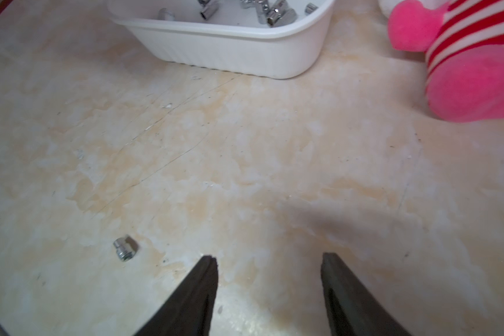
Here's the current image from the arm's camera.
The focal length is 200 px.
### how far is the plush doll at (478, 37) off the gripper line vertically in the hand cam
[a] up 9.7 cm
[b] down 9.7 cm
a

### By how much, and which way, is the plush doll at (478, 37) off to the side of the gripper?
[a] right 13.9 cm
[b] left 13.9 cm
a

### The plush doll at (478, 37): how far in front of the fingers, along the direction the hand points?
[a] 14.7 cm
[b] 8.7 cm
b

